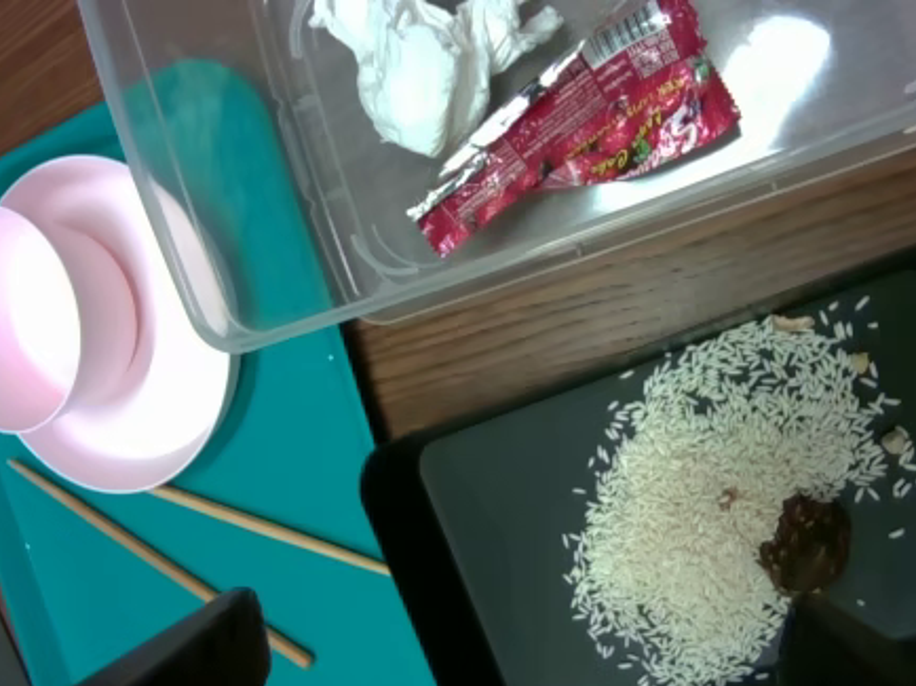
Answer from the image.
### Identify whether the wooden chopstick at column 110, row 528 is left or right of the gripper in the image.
Pretty sure it's left.

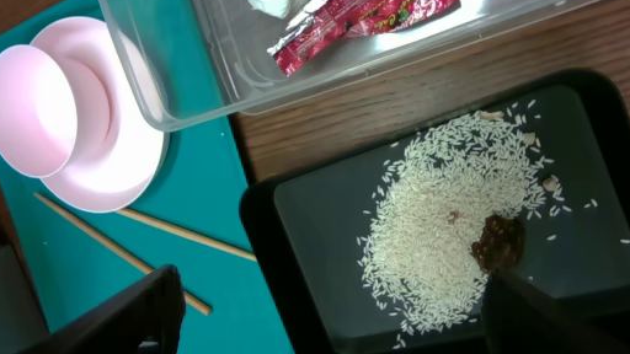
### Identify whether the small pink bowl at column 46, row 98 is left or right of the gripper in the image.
Pretty sure it's left.

